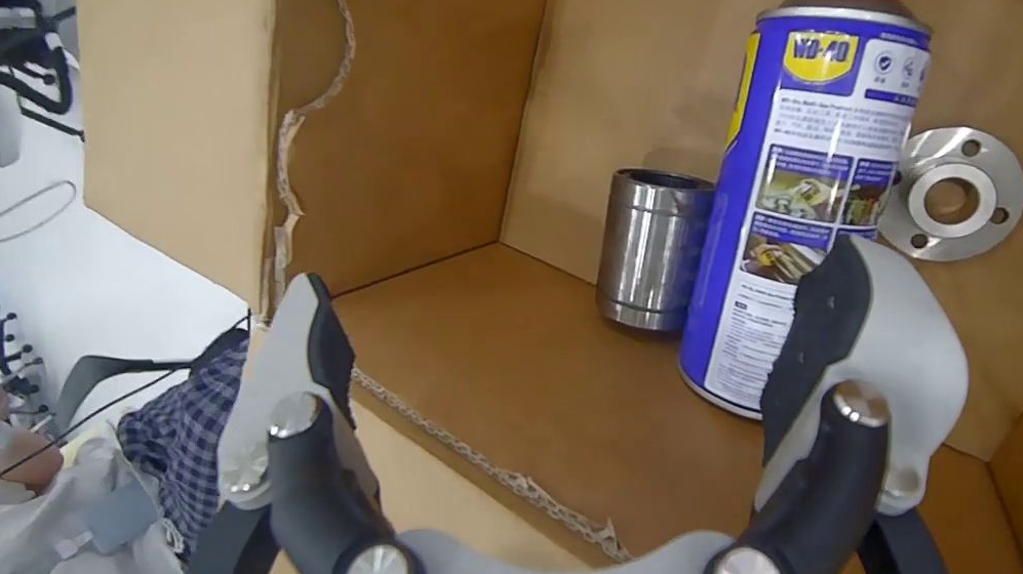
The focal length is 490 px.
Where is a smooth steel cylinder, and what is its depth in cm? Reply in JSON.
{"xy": [653, 259], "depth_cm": 22.1}
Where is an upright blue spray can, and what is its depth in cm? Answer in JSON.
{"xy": [816, 208], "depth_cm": 17.1}
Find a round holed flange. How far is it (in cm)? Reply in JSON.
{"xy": [954, 191], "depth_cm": 19.8}
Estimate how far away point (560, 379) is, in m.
0.207
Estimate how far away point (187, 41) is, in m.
0.166
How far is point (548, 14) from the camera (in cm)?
26.9
